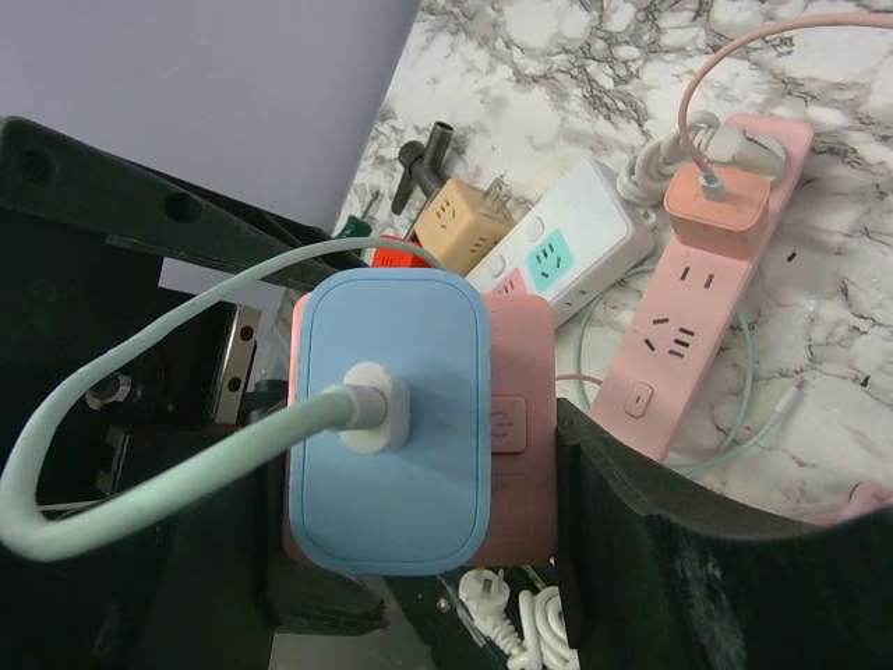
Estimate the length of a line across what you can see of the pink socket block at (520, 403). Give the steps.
True span ≈ 5.7 cm
Edges: (512, 564), (526, 293)
Span in the image = √((526 − 512)² + (564 − 293)²) = 271 px
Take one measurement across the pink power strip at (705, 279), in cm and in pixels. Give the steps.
True span ≈ 4.5 cm
Edges: (660, 258), (741, 296)
Span in the image = √((741 − 660)² + (296 − 258)²) = 89 px
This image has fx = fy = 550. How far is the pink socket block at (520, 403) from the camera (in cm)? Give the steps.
Distance = focal length × true span ÷ span in the image = 550 × 5.7 ÷ 271 = 11.6 cm
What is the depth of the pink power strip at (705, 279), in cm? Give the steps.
Distance = focal length × true span ÷ span in the image = 550 × 4.5 ÷ 89 = 27.8 cm
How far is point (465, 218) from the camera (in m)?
0.41
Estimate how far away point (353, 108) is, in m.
0.69
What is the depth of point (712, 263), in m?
0.28
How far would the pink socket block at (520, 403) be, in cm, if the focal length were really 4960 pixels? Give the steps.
Distance = focal length × true span ÷ span in the image = 4960 × 5.7 ÷ 271 = 104.3 cm
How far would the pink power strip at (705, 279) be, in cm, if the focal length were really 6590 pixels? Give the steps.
Distance = focal length × true span ÷ span in the image = 6590 × 4.5 ÷ 89 = 333.2 cm
